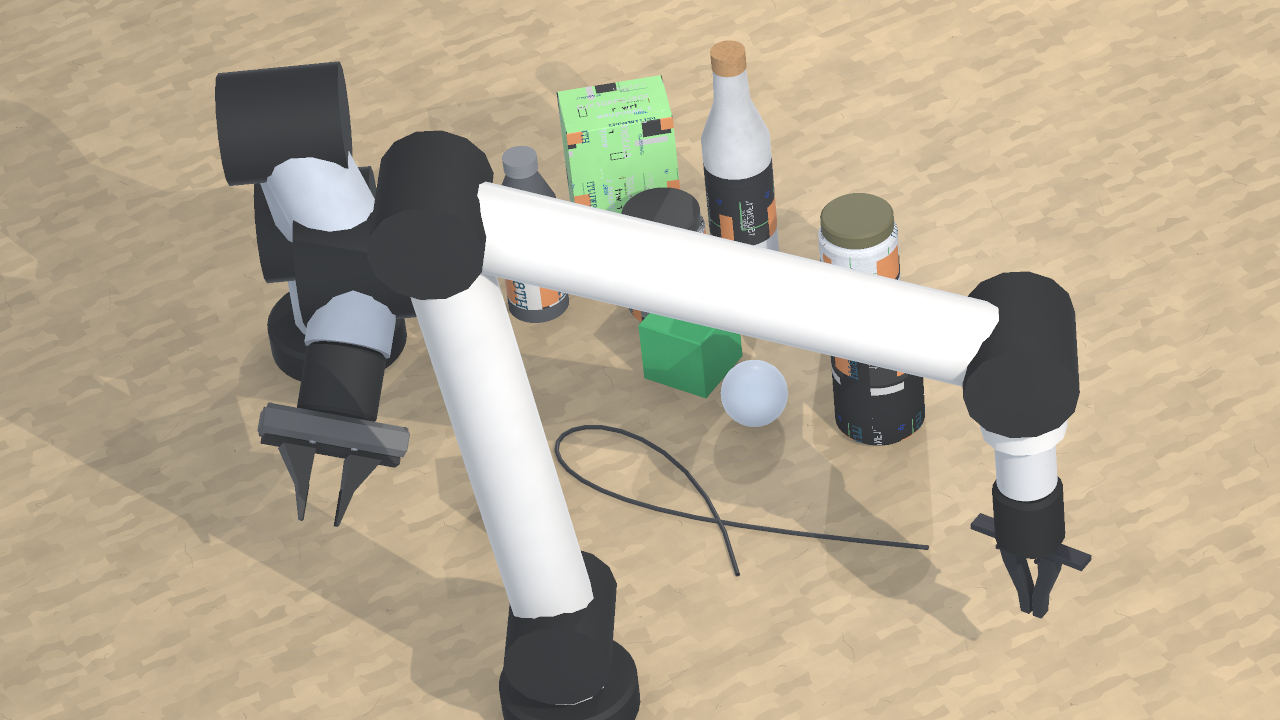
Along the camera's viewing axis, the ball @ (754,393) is 11.1 feet out.
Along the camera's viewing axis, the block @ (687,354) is 11.3 feet out.
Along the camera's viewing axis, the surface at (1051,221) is 11.8 feet out.
